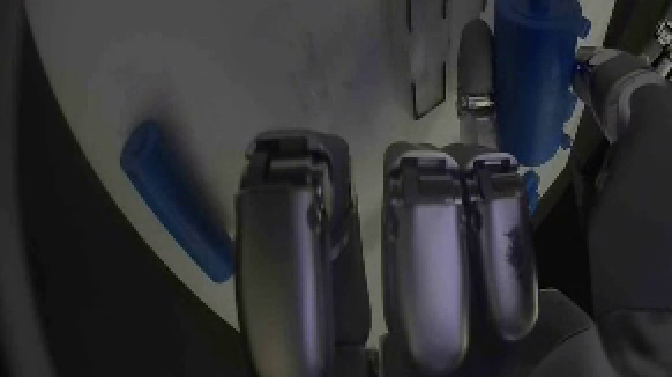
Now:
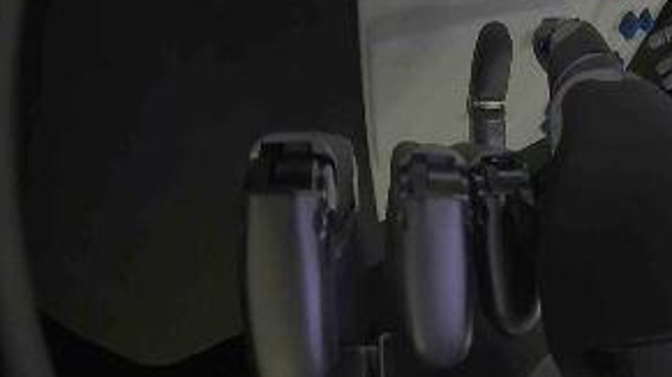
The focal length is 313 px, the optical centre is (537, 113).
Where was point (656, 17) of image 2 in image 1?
hidden
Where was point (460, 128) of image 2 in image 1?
hidden
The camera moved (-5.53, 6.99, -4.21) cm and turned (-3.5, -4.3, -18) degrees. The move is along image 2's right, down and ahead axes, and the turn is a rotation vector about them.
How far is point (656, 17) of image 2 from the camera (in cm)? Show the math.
In image 1: hidden, so can't triangulate
Depth by eye ≈ 41.6 cm
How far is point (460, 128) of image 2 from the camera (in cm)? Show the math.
In image 1: hidden, so can't triangulate
Depth by eye ≈ 26.4 cm
